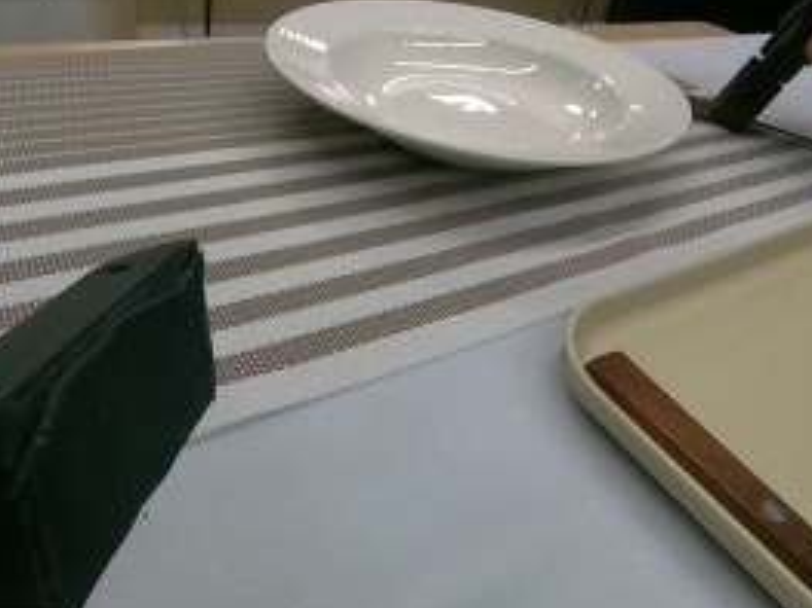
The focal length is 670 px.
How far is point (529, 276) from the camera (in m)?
0.253
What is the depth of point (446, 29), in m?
0.405
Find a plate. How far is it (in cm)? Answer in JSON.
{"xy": [480, 75], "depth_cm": 40.1}
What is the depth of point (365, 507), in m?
0.162
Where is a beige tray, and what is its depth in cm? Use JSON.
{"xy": [804, 300], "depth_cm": 26.6}
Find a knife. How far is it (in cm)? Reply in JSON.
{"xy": [724, 486], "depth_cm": 16.7}
